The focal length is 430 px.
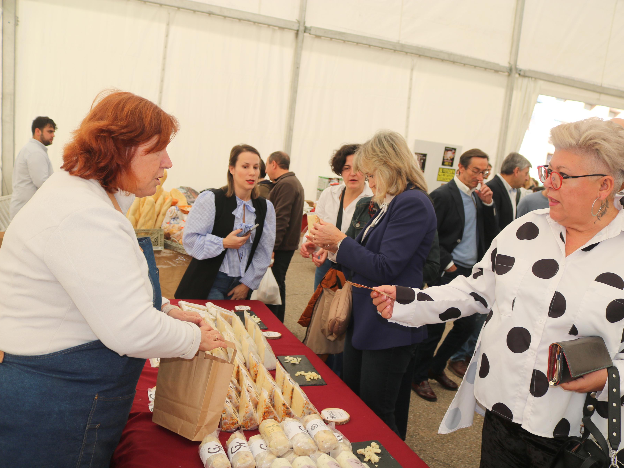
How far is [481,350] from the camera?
1450mm

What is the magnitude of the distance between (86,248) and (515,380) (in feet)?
4.06

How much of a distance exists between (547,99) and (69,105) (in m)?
9.78

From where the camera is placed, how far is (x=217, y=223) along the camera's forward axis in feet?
8.51

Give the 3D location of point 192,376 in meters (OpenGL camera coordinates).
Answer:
(-0.34, -0.41, -1.24)

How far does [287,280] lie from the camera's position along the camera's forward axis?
5.91m

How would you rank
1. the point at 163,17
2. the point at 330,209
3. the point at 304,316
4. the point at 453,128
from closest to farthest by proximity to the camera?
the point at 304,316 → the point at 330,209 → the point at 163,17 → the point at 453,128

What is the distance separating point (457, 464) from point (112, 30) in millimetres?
6835

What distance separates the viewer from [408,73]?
7751mm

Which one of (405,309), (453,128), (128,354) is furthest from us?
(453,128)

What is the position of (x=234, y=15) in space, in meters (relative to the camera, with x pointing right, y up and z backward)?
(-1.19, 3.38, -6.65)

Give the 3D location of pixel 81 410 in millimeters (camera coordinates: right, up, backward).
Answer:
(-569, -437, -1075)

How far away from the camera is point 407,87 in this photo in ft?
25.6

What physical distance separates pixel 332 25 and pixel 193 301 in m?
6.23

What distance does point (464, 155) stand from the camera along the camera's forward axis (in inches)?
133

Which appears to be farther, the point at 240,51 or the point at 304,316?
the point at 240,51

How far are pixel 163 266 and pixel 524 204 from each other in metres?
3.46

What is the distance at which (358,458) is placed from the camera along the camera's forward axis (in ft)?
4.04

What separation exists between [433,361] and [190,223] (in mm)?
2143

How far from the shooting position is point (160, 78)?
6.56 m

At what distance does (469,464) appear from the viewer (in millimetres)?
2435

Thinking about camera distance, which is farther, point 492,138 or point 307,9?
point 492,138

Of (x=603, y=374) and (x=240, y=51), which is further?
(x=240, y=51)
